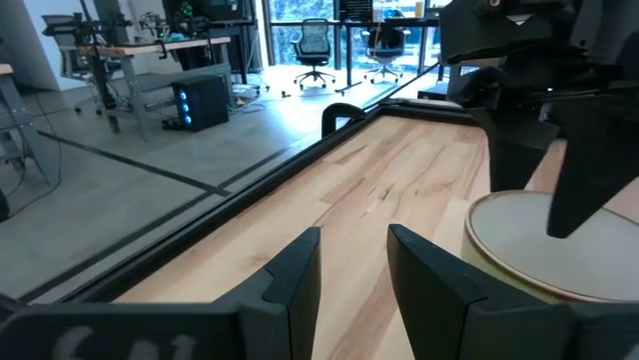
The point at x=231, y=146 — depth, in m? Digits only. 2.89
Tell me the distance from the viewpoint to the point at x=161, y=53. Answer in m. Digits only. 2.94
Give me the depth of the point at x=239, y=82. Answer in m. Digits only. 4.63
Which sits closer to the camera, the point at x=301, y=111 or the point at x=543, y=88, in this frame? point at x=543, y=88
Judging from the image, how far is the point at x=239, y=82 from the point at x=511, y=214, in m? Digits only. 4.85
